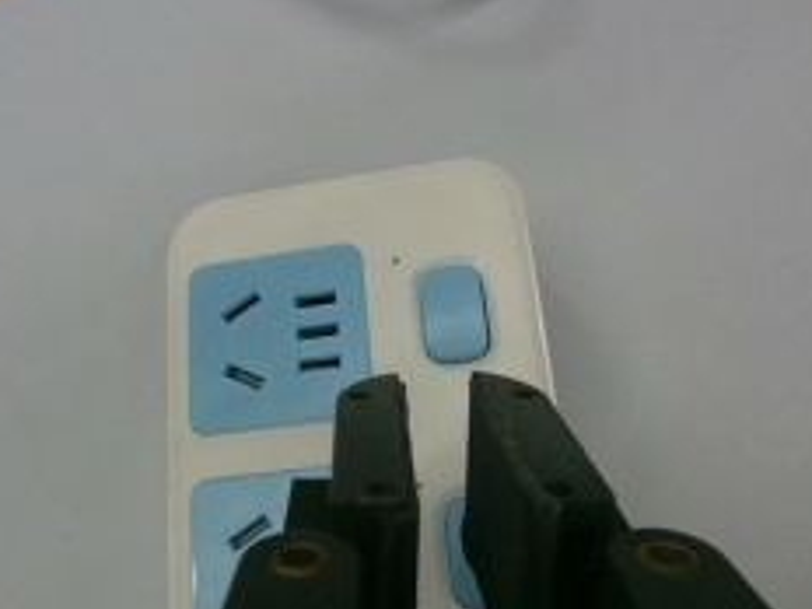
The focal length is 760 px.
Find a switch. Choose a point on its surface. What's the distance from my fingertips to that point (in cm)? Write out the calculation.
Where the fingertips would meet: pixel (443, 428), depth: about 11.2 cm
Switch: pixel (449, 313), depth: about 13.6 cm
Ahead = object depth - fingertip depth = 13.6 - 11.2 = 2.4 cm
Right of the fingertips: about 0.3 cm
Down from the fingertips: about -1.9 cm
Distance = sqrt(ahead^2 + right^2 + down^2) = sqrt(2.4^2 + 0.3^2 + (-1.9)^2) = 3.1 cm
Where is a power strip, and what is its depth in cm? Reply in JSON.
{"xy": [288, 449], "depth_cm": 13.5}
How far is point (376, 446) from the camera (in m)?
0.085
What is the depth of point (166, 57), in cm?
20.3
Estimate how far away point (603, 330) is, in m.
0.162
